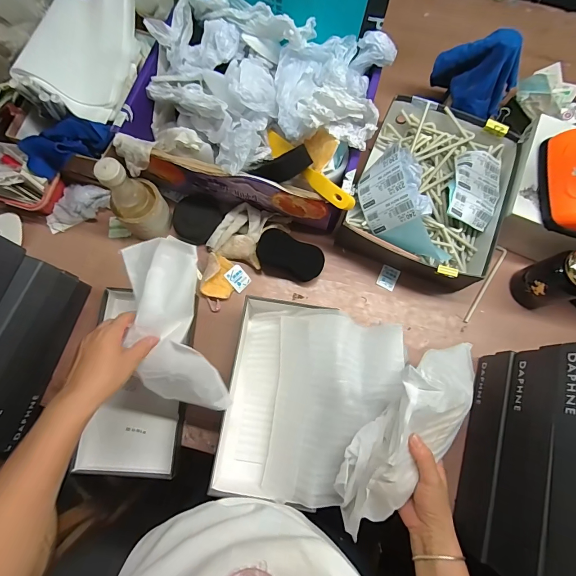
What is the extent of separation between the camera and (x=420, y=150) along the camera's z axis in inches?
26.54

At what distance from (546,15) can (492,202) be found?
59.8 cm

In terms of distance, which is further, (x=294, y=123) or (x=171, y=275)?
(x=294, y=123)

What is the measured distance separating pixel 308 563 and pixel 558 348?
39.6 cm

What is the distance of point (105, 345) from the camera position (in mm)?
406

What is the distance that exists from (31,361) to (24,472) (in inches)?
9.31

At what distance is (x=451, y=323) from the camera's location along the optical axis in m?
0.64

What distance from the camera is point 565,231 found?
55.3cm

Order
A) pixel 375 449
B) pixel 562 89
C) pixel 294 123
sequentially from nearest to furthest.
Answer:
pixel 375 449, pixel 294 123, pixel 562 89

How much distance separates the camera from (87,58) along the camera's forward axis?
24.69 inches

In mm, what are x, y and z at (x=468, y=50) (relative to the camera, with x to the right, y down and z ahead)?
(320, -422, 603)

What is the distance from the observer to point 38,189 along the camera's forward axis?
0.63m

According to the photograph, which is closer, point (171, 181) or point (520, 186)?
point (520, 186)

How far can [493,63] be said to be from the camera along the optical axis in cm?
58.5

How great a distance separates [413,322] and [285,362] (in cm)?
25.6

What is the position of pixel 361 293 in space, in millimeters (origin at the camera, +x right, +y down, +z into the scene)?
(141, 10, 650)

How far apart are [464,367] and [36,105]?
0.84m

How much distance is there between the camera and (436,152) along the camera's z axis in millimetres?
651

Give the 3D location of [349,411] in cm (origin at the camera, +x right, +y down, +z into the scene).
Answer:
(8.7, 17.5, 48.1)

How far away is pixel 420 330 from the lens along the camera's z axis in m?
0.64

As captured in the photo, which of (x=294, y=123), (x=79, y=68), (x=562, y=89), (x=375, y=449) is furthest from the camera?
(x=562, y=89)

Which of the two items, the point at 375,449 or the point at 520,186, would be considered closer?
the point at 375,449

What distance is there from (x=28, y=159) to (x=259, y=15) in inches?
18.38
